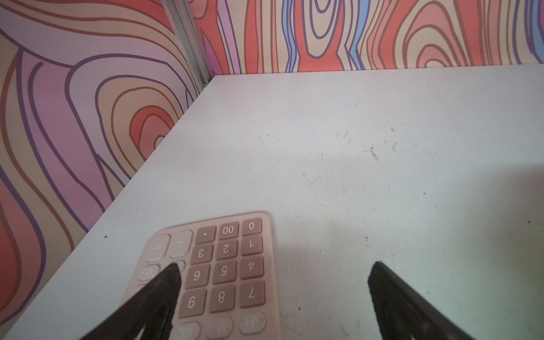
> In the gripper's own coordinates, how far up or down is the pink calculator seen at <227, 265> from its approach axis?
Down 0.046 meters.
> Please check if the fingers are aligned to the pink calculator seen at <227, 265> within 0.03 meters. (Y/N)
N.
